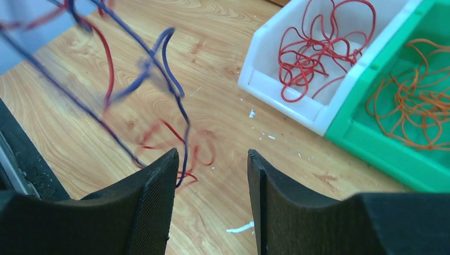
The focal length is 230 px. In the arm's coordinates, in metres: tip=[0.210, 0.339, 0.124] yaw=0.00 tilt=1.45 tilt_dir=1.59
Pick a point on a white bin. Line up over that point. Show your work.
White bin: pixel (313, 112)
Spot straight below the gripper: (237, 202)
Gap right in the image ≈ 0.088 m
Gap up in the image ≈ 0.077 m
Image right, in the arm's axes = (cos(yaw), sin(yaw)) = (cos(0.00), sin(0.00)) = (1.000, 0.000)
Image up, in the arm's axes = (-sin(yaw), cos(yaw)) = (0.000, 1.000)
Move = gap right × image right + gap up × image up = 0.088 × (1.000, 0.000) + 0.077 × (0.000, 1.000) = (0.088, 0.077) m
Goal = tip + move = (0.210, 0.339) + (0.088, 0.077) = (0.298, 0.416) m
Length of the move = √(0.088² + 0.077²) = 0.117 m
Lined up before moving (within 0.02 m)? 0.117 ≥ 0.02, so no
